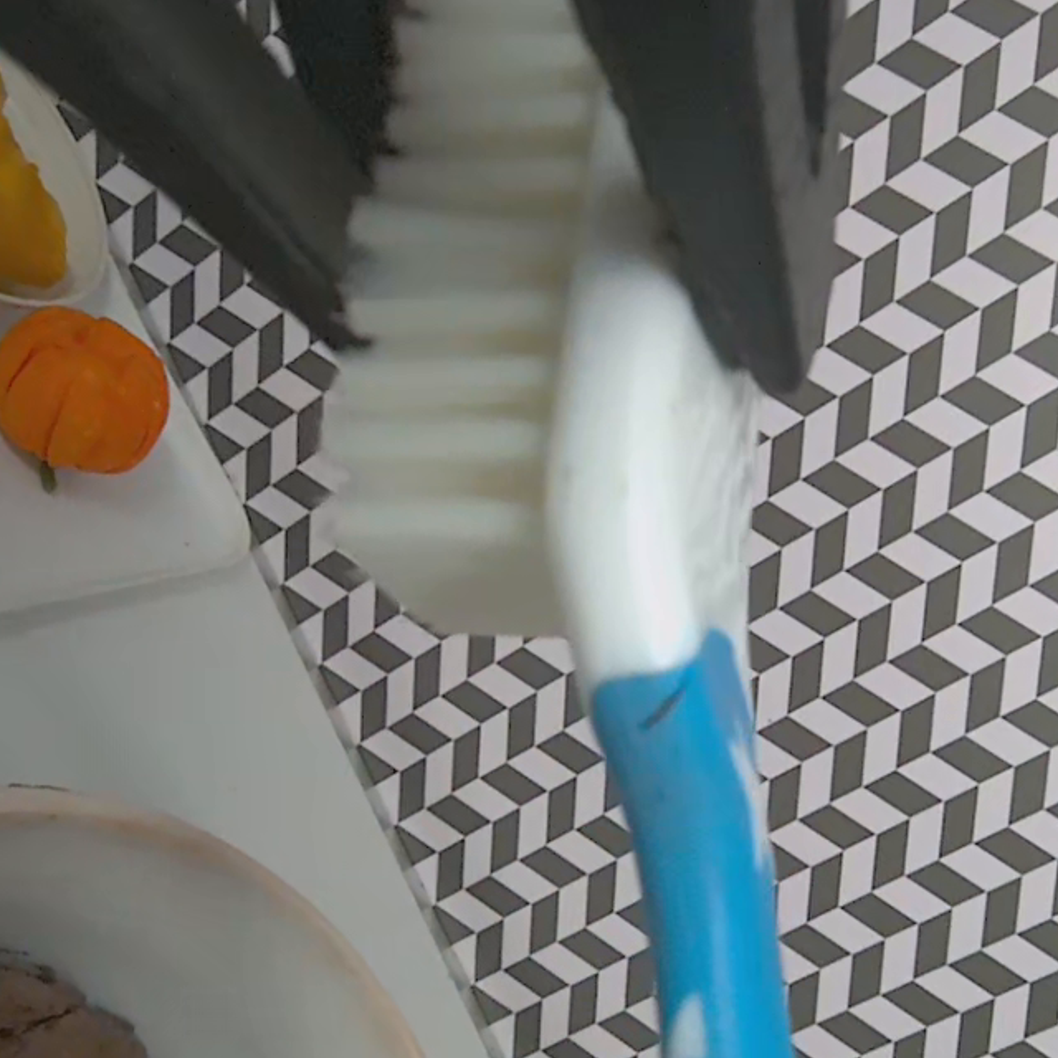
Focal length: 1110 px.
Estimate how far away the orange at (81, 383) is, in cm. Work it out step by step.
Real size ≈ 6.7 cm
Edges: (55, 472), (101, 317)
Apparent size = √((101 − 55)² + (472 − 317)²) = 162 px
Depth = focal length × real size / apparent size = 1110 × 6.7 / 162 = 45.9 cm
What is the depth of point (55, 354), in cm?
46.9
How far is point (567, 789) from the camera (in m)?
0.61
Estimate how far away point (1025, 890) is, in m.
0.55
